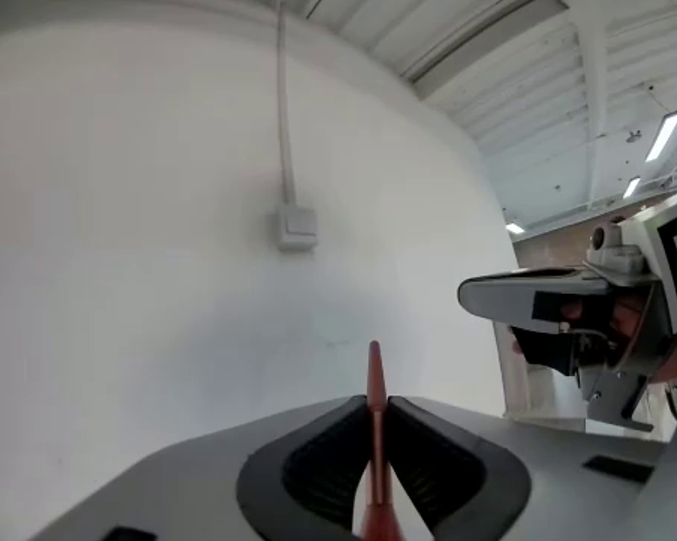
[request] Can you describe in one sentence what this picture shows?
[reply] A gripper's black fingers and a reddish pointed piece face a white wall with a small switch box and a cable running up from it, while a hand holds another gripper-like device on the right.
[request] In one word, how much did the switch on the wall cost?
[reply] Unknown
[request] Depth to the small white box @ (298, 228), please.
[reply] ~0.459 m.
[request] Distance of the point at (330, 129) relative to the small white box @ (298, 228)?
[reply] ~0.410 m.
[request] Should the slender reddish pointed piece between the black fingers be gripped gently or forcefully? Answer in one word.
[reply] Gently
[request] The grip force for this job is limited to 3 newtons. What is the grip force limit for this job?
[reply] The grip force limit is 3 newtons.
